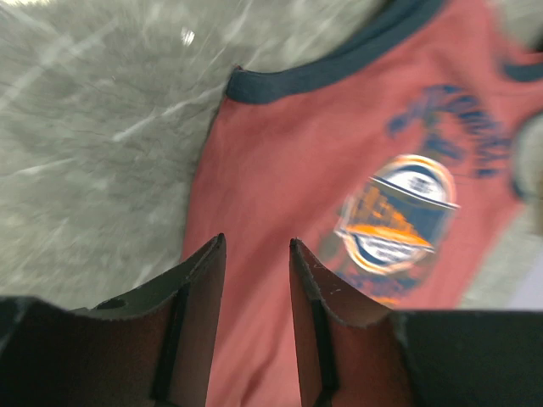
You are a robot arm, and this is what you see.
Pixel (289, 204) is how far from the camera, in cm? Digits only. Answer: 25.6
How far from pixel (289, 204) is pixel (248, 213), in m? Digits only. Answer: 0.035
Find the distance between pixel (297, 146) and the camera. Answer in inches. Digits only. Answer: 9.4
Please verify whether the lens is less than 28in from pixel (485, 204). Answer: yes
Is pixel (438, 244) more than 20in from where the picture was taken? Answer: no
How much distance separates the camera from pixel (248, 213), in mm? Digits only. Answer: 240
